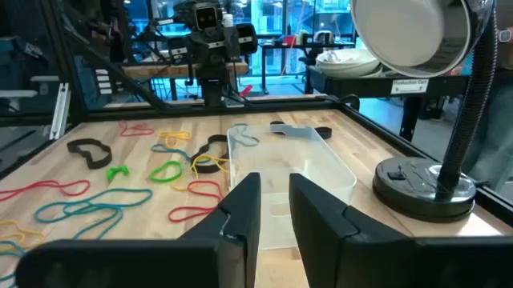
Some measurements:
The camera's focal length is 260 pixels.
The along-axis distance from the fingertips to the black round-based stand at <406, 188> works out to 21.0 cm.
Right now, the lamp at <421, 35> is 22.2 cm from the gripper tips.
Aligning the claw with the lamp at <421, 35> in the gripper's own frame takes 14.0 cm right and 6.5 cm up.
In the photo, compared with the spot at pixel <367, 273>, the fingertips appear higher.
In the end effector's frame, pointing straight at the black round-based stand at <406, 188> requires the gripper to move down.
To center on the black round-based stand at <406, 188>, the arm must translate right.
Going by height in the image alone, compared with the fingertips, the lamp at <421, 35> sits higher.
